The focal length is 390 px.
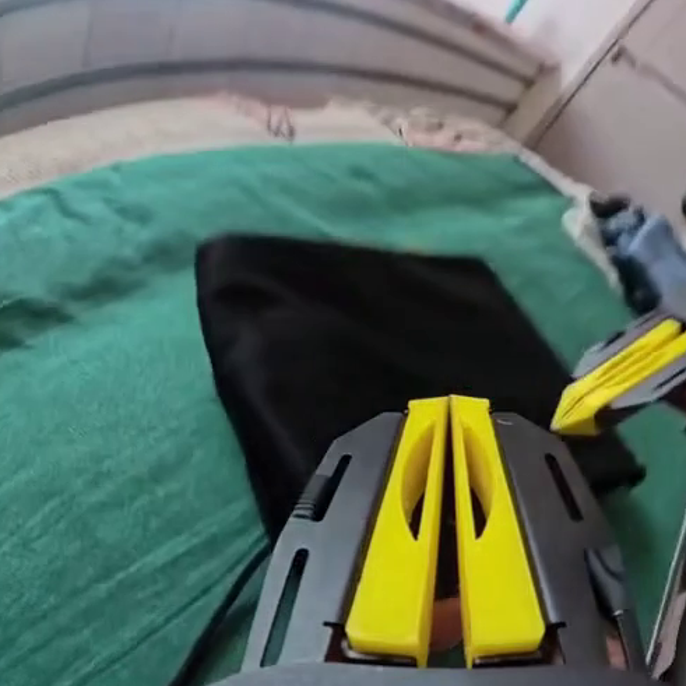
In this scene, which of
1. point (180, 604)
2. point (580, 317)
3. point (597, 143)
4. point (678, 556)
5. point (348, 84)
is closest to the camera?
point (180, 604)

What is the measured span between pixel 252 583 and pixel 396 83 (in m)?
2.291

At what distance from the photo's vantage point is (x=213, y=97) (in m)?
0.797

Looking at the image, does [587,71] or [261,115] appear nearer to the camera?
[261,115]

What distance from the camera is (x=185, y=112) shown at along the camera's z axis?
0.714 m

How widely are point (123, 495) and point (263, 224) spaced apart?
372 millimetres

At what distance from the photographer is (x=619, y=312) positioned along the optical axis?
754 mm

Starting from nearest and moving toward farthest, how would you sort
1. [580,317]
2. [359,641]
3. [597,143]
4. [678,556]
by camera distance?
[359,641], [678,556], [580,317], [597,143]

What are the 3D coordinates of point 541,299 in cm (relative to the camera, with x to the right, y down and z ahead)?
(35.1, -8.8, 64.8)

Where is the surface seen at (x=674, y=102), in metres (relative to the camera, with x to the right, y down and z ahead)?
(2.157, -1.890, 1.882)

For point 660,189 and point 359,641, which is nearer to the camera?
point 359,641

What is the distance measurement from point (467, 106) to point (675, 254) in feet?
7.003

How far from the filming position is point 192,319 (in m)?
0.410

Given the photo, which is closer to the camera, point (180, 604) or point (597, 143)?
point (180, 604)

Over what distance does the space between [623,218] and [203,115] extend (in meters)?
1.026

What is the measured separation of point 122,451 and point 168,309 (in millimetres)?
163

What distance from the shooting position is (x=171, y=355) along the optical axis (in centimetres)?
37.3

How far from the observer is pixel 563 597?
2.09 inches

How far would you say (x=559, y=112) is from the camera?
8.265ft

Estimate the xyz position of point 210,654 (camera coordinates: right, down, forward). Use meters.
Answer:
(-0.110, 0.208, 0.219)

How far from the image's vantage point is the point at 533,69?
2433mm

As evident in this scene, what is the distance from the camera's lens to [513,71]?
2359 mm

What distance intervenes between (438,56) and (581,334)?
2029 mm
